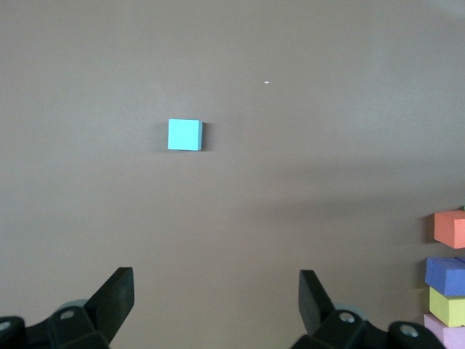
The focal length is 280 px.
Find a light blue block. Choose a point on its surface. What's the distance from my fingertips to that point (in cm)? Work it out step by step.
Where the fingertips would meet: at (217, 284), depth: about 16.4 cm
Light blue block: at (184, 132), depth: about 54.8 cm
Forward = object depth - fingertip depth = 54.8 - 16.4 = 38.4 cm
Right of the fingertips: about -8.7 cm
Down from the fingertips: about -15.0 cm
Distance = sqrt(forward^2 + right^2 + down^2) = sqrt(38.4^2 + (-8.7)^2 + (-15.0)^2) = 42.1 cm
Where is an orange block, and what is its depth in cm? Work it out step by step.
Location: (449, 223)
Edge pixels: (449, 211), (449, 246)
Size in pixels = 246 - 211 = 35 px
Actual size: about 7.3 cm
Distance from the camera = focal length * actual size / size in pixels = 280 * 7.3 / 35 = 58.4 cm
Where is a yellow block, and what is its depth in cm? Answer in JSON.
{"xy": [447, 309], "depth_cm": 60.0}
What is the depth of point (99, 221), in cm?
63.6
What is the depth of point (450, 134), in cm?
60.5
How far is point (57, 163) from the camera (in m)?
0.620
